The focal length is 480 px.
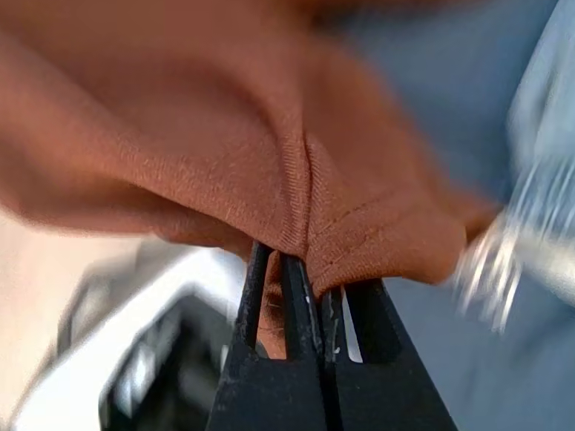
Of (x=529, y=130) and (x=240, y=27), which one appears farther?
(x=529, y=130)

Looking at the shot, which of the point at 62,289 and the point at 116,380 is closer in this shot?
the point at 116,380

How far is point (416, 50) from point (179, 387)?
719mm

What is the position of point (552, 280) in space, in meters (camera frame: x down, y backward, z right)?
(0.039, -0.293, 0.158)

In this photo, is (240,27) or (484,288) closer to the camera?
(240,27)

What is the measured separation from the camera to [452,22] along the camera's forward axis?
286 mm

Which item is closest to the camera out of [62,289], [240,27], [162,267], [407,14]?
[240,27]

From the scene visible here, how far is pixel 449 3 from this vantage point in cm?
28.2

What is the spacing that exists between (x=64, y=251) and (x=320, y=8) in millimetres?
1058

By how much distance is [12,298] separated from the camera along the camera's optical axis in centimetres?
118.3

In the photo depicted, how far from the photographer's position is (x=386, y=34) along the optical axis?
281 millimetres

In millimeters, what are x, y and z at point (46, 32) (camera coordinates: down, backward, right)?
(-77, -194, -102)

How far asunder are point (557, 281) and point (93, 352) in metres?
0.74

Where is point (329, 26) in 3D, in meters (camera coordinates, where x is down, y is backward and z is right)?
(-0.108, -0.272, 0.023)

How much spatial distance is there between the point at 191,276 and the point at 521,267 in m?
0.55

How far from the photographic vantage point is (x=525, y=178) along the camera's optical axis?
0.927ft

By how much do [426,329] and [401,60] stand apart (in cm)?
17.8

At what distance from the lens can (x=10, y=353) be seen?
1190 millimetres

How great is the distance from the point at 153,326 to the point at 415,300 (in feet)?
1.94

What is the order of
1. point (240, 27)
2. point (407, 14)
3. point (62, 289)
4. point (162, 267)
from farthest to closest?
1. point (62, 289)
2. point (162, 267)
3. point (407, 14)
4. point (240, 27)

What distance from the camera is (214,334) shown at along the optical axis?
770 millimetres

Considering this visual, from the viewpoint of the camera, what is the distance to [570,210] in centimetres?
26.7

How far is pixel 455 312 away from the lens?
0.32 meters
